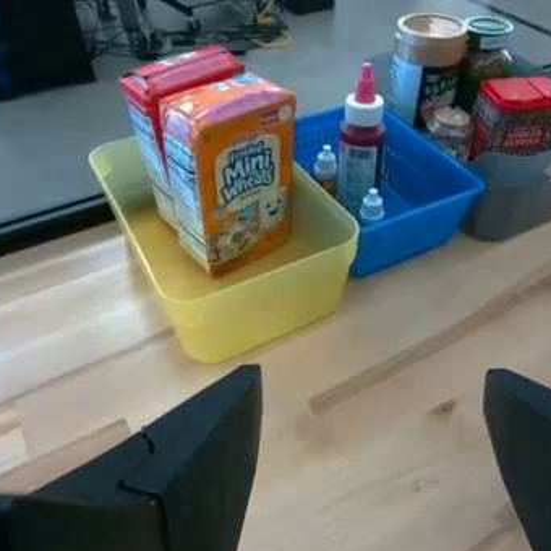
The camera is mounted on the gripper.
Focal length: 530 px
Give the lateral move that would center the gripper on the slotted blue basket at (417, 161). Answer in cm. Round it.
Something like 6 cm right.
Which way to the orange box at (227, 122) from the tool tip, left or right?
I'm going with left.
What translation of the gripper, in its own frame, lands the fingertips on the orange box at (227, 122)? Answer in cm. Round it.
Shift 7 cm left, 5 cm up and 22 cm forward.
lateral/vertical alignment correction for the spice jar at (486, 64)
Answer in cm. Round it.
It needs 12 cm right and 9 cm up.
